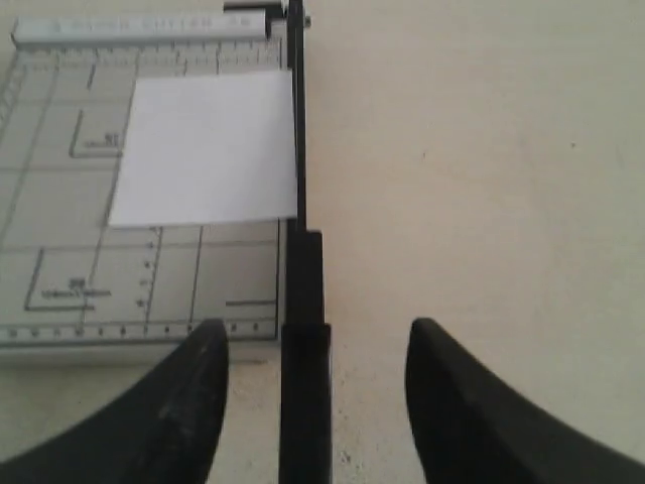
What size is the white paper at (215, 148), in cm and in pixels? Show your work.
Physical size ~ 9.5 cm
Edges: (123, 154), (293, 144)
Size in pixels = sqrt((293 - 123)**2 + (154 - 144)**2) = 170 px
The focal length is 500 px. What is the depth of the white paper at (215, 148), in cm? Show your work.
Depth = focal length * physical size / size in pixels = 500 * 9.5 / 170 = 27.9 cm
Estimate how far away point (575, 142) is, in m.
0.322
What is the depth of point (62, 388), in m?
0.254
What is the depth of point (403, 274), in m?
0.280
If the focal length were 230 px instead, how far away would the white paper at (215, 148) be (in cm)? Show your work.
Depth = focal length * physical size / size in pixels = 230 * 9.5 / 170 = 12.9 cm
